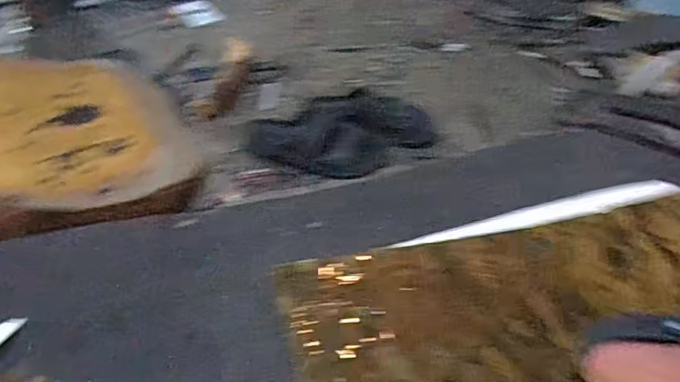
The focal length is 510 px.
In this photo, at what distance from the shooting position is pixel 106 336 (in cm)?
67.5

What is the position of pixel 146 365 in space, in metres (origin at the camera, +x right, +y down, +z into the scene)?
(-0.253, 0.227, 0.671)

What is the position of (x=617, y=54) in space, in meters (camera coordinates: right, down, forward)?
(0.653, -0.322, 1.210)

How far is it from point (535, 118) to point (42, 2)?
1.29m

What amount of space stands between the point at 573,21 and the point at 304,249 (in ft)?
3.10

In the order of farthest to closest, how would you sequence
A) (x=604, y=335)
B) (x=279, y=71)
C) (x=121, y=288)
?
(x=279, y=71) > (x=121, y=288) > (x=604, y=335)

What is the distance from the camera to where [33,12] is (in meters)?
1.31

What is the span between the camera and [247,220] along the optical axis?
3.005ft

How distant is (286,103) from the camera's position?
1.05 m

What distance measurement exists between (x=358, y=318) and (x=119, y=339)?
322mm

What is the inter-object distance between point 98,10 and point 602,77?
51.63 inches

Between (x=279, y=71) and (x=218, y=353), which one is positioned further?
(x=279, y=71)

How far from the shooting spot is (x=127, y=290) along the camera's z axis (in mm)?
762

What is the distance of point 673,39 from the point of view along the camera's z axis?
116.0 cm

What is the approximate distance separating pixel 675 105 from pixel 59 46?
1.42 meters

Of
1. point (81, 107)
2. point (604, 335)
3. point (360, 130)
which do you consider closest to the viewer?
point (604, 335)

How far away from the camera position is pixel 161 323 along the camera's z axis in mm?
722

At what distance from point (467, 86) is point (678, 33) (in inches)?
18.53

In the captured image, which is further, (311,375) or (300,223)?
(300,223)

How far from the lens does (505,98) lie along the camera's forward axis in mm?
1189

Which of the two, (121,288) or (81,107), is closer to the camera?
(121,288)

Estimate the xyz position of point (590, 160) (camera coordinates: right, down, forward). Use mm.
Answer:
(488, -60, 1007)

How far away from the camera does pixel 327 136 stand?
41.33 inches
